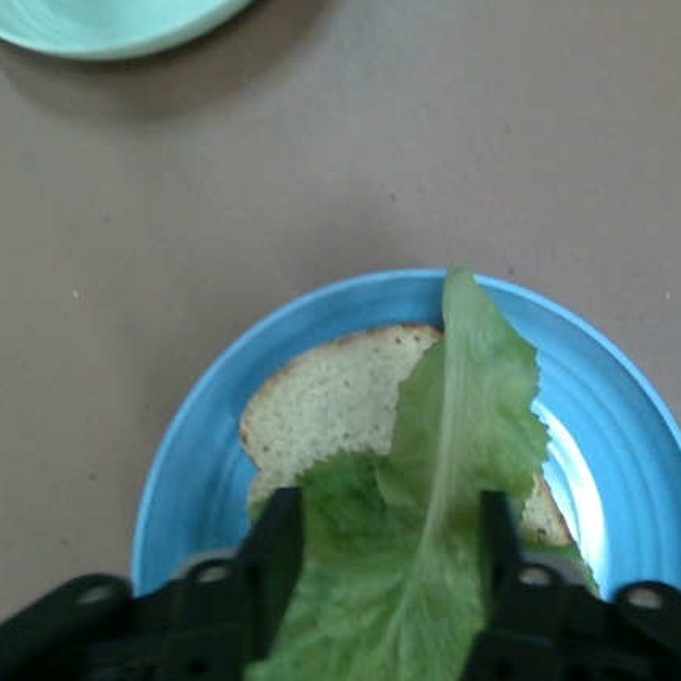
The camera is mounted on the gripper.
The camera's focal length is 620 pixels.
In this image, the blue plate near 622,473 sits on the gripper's right.
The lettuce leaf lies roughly 48 mm from the fingertips.
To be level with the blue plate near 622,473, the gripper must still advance 53 mm.
